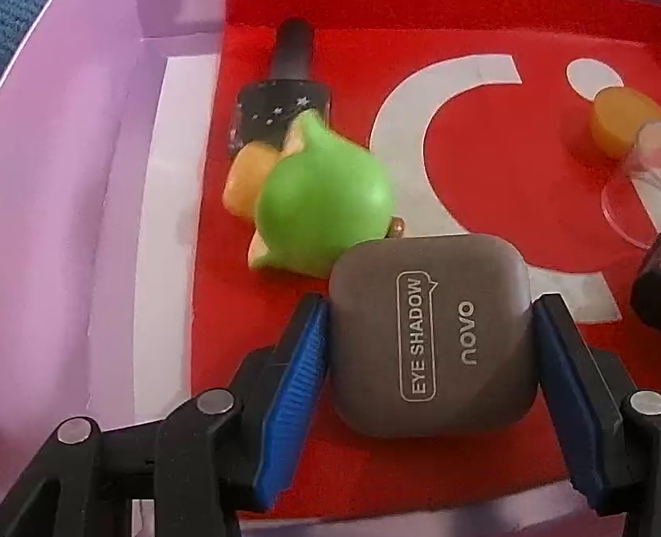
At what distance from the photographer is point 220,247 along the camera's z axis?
0.156m

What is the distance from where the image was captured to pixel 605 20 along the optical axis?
210 millimetres

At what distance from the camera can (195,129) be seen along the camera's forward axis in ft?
0.596

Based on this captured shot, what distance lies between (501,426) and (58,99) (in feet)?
0.486

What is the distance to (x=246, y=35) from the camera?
20.5 cm

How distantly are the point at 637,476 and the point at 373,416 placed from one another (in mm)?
58

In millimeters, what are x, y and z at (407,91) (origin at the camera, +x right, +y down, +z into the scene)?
(31, -73, 195)

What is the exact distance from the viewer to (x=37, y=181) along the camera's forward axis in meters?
0.116

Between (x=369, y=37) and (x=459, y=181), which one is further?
(x=369, y=37)

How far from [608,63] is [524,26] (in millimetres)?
50

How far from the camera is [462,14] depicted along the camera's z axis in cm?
20.8

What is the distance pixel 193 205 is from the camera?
0.541ft

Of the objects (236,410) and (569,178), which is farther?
(569,178)

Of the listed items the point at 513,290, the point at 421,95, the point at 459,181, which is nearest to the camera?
the point at 513,290

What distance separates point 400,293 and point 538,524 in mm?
76

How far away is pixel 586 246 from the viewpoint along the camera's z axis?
0.161 m

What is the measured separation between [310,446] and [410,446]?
2.6 centimetres

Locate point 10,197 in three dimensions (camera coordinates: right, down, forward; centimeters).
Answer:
(-7.9, -1.3, 10.2)

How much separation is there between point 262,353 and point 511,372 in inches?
2.12

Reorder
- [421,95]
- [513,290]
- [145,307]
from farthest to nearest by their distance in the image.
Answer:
[421,95], [145,307], [513,290]

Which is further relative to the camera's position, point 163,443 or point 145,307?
point 145,307

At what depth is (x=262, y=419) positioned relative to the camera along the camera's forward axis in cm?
8.2

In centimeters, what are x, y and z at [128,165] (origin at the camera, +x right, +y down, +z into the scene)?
(-7.7, -3.5, 17.2)
